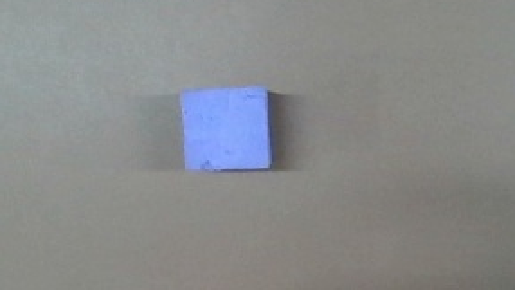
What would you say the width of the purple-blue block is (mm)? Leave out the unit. 61
